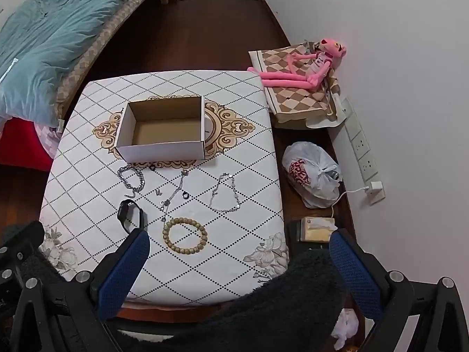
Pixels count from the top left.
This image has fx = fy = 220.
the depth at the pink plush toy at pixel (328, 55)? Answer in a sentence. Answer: From where the picture was taken, the pink plush toy at pixel (328, 55) is about 79.3 centimetres away.
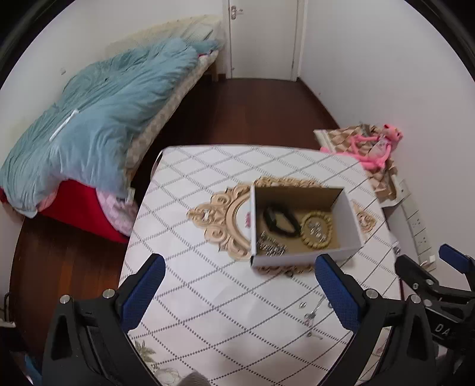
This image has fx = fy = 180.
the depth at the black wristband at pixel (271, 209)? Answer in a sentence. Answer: From where the picture was taken, the black wristband at pixel (271, 209) is about 35.1 centimetres away.
